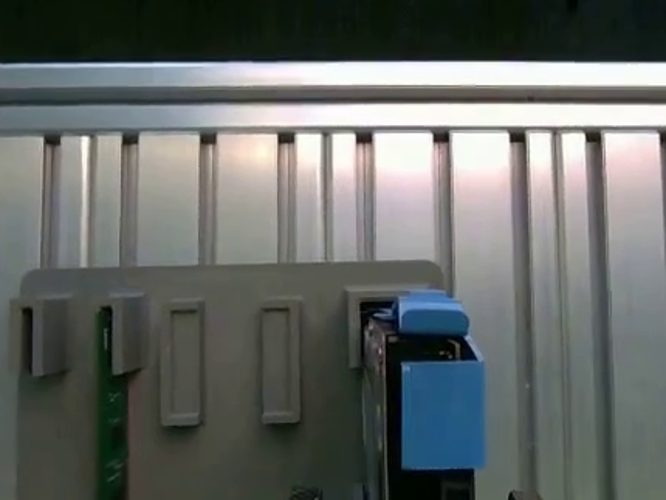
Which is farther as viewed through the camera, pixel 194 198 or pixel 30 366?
pixel 194 198

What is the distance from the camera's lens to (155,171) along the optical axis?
1.040 feet

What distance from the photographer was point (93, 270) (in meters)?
0.308

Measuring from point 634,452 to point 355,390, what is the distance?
5.73 inches

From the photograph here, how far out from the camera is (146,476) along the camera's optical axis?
299 millimetres

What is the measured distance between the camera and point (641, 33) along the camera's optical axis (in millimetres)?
1155

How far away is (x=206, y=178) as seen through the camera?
31.8 cm

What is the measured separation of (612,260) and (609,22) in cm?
104.6

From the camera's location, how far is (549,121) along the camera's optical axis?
31.2 centimetres

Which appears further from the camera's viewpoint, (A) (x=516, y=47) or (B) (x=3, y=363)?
(A) (x=516, y=47)

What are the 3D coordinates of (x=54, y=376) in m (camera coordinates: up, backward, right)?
(-0.061, -0.304, -0.134)

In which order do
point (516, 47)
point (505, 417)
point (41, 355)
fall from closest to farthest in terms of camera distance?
1. point (41, 355)
2. point (505, 417)
3. point (516, 47)

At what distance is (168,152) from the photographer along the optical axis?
1.042 feet

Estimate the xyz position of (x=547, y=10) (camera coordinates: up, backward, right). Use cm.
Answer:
(47.1, -116.8, 42.1)

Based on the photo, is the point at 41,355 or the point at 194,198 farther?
the point at 194,198

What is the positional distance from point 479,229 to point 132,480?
0.209m

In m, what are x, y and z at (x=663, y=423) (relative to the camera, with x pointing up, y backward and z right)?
(-0.088, -0.299, 0.168)

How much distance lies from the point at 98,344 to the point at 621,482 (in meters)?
0.261

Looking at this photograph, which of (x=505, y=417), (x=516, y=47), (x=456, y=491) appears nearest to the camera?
(x=456, y=491)

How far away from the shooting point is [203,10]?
1191 millimetres

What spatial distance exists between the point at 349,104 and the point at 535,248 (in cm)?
12.1

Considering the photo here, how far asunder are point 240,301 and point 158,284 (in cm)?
4.1

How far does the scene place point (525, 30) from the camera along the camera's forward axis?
1163 mm
